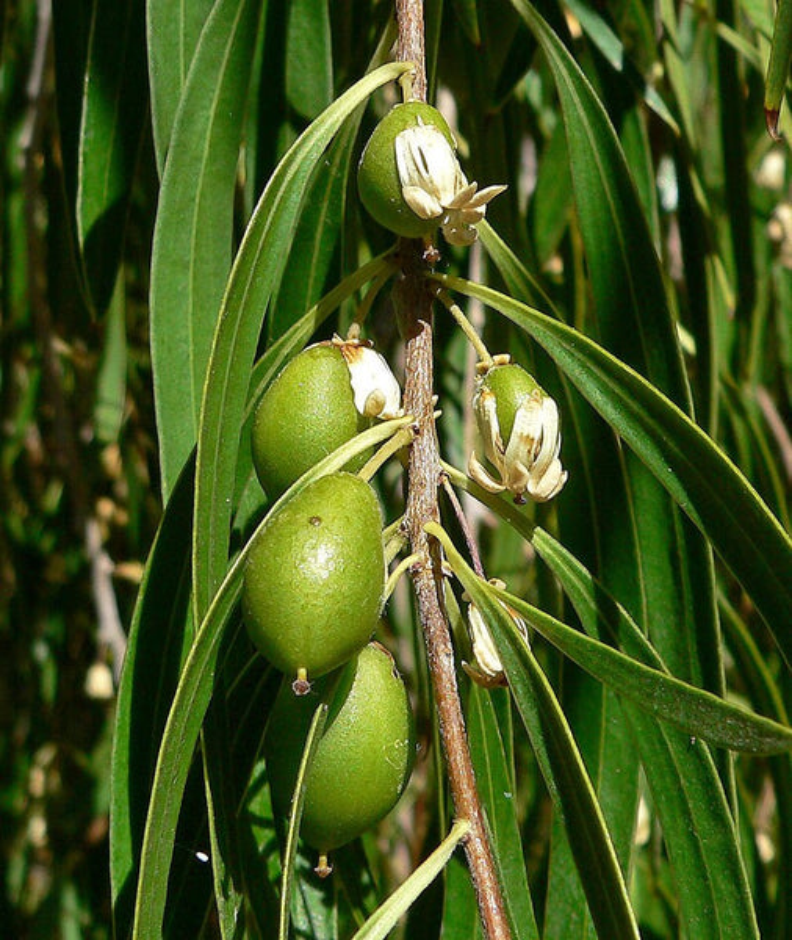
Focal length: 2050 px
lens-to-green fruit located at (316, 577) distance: 14.8 cm
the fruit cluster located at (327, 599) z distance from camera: 14.8 cm
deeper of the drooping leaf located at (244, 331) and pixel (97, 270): pixel (97, 270)
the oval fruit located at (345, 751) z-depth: 15.8 cm
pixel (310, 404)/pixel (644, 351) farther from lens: pixel (644, 351)
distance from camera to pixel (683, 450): 15.9 cm
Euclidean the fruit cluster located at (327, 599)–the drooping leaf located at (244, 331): 2.8 cm
